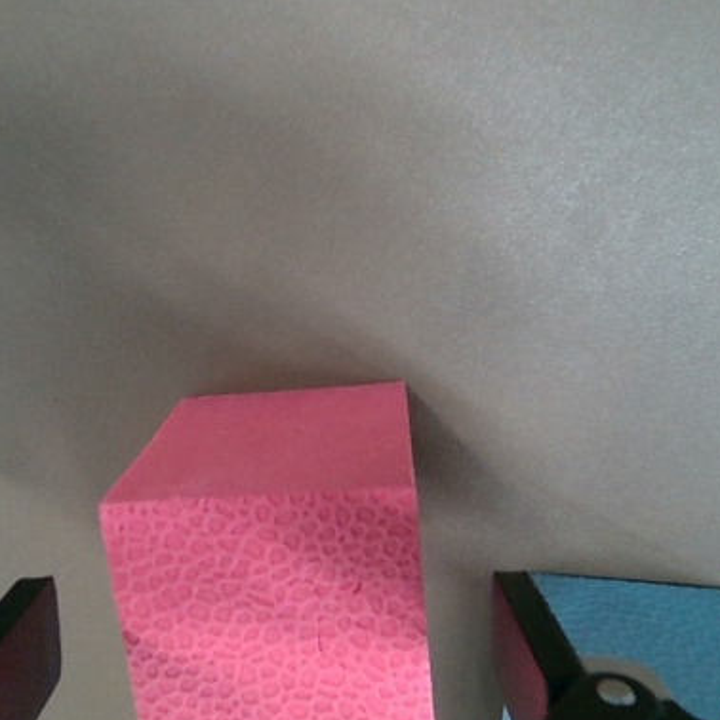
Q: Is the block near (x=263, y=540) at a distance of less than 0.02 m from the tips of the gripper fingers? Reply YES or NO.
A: NO
